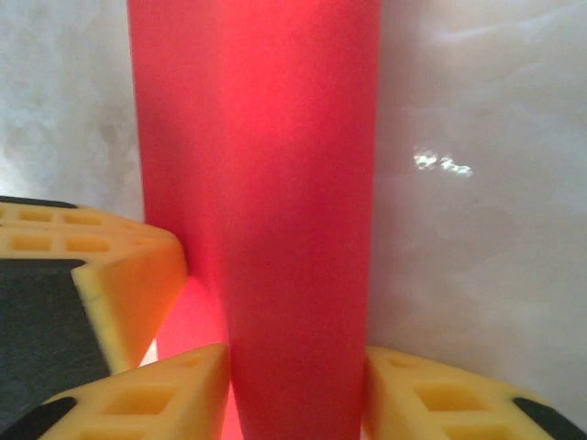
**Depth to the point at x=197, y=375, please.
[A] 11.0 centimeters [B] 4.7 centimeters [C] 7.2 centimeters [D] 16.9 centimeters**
[C] 7.2 centimeters

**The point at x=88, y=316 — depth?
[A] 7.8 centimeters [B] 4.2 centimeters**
[A] 7.8 centimeters

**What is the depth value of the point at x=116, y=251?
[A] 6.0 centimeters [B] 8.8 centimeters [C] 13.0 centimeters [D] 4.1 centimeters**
[B] 8.8 centimeters

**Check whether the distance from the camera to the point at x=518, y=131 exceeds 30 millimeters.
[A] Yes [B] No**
[A] Yes

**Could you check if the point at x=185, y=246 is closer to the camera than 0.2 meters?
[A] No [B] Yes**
[B] Yes

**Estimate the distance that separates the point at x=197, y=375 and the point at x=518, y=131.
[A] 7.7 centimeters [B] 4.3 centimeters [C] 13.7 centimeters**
[A] 7.7 centimeters

